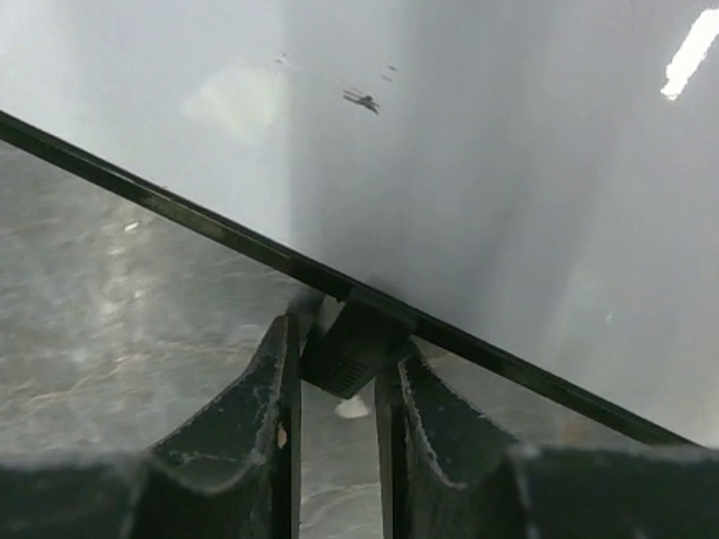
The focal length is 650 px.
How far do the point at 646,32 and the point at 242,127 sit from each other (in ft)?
0.286

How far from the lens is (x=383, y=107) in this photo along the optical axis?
0.453 ft

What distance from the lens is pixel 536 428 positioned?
160 mm

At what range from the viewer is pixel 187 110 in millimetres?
138

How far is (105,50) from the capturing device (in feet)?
0.440

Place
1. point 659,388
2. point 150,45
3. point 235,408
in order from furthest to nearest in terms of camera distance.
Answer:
point 659,388
point 150,45
point 235,408

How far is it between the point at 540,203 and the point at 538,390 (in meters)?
0.046

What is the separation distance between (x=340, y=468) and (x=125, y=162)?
0.088m

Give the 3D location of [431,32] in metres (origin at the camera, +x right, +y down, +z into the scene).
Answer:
(0.015, -0.049, 0.134)

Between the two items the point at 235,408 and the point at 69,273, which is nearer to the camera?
the point at 235,408

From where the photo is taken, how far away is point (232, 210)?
0.473ft

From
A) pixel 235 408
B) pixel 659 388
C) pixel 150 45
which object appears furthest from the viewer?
pixel 659 388

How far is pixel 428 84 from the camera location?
137 millimetres

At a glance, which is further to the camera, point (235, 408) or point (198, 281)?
point (198, 281)

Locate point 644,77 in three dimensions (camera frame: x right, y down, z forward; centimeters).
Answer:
(6.1, -4.1, 13.7)

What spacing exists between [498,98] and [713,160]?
0.050 m

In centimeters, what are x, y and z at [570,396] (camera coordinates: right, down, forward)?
(5.1, 3.1, 15.9)

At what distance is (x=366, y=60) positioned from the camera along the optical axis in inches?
5.33

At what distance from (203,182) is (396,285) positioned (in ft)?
0.161

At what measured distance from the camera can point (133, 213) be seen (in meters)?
0.144

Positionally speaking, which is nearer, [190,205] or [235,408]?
[235,408]

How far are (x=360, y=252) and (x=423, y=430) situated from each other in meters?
0.063

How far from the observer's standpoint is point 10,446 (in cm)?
15.7
